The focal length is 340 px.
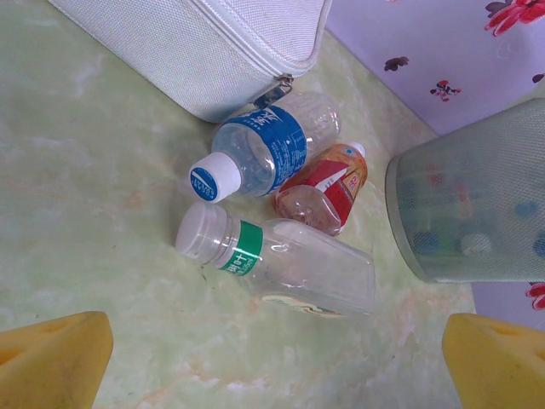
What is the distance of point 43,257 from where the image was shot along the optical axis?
177mm

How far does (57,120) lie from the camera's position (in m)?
0.20

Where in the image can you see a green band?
(244, 248)

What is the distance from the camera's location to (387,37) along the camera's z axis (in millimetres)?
536

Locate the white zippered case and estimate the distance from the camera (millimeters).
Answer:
(197, 43), 211 millimeters

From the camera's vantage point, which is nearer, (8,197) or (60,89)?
(8,197)

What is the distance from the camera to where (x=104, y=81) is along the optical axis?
0.743ft

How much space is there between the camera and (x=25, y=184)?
7.09 inches

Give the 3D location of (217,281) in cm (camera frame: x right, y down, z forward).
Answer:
(-4.1, 5.8, 25.0)

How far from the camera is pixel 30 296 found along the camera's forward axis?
0.17 metres

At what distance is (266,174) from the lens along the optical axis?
0.790 ft

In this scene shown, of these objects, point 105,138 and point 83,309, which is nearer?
point 83,309

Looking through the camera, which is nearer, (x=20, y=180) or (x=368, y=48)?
(x=20, y=180)

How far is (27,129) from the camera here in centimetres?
18.7

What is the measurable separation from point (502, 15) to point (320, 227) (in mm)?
482

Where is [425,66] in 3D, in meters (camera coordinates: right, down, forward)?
(0.273, -0.247, 0.593)

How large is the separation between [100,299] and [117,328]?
20mm

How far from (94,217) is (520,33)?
66.4 centimetres

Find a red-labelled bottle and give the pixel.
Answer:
[324,188]

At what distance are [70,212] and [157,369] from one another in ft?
0.35
